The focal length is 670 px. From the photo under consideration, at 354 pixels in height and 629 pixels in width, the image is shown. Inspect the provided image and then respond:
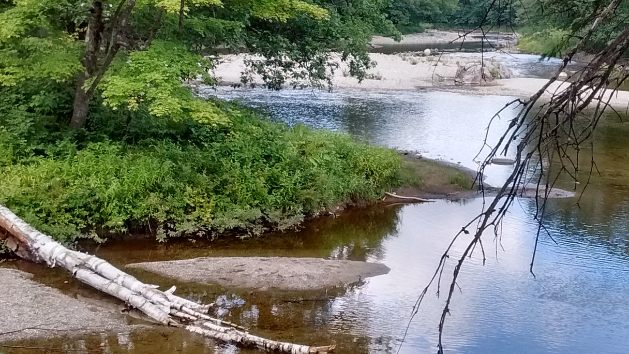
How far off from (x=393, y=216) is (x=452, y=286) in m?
11.5

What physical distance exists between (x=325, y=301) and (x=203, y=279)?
5.82 ft

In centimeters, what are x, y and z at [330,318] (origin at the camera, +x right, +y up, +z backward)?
(21, -176, -845)

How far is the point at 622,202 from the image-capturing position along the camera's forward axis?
13.4 meters

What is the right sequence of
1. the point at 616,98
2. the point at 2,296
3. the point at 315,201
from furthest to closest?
the point at 616,98 > the point at 315,201 > the point at 2,296

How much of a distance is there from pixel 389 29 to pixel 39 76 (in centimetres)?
804

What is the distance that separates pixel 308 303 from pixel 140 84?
4.20 m

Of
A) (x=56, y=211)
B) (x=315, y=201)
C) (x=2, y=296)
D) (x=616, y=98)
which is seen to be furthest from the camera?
(x=616, y=98)

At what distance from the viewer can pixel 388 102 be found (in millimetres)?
23782

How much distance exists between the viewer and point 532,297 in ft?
29.3

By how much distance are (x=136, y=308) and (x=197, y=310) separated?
2.80 feet

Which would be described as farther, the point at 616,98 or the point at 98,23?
the point at 616,98

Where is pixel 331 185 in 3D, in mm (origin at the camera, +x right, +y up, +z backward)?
(344, -153, -12840)

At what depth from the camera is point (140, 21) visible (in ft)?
39.4

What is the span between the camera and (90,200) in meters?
10.8

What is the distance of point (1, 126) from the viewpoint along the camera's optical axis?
1193 cm

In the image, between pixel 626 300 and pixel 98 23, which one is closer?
pixel 626 300

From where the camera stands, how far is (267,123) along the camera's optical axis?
577 inches

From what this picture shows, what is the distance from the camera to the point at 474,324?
8191 millimetres

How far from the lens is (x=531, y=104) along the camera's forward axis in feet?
5.15

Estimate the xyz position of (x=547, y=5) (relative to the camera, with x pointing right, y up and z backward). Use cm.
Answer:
(78, 58, -218)

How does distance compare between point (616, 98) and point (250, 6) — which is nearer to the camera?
point (250, 6)

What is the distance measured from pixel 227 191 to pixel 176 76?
7.37ft
